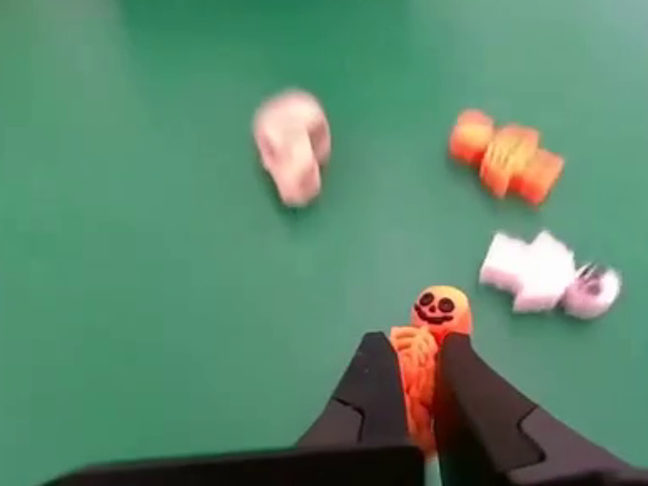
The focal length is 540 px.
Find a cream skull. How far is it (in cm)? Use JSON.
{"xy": [291, 142], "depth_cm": 15.4}
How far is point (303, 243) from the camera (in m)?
0.166
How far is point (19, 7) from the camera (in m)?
0.210
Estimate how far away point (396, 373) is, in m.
0.085
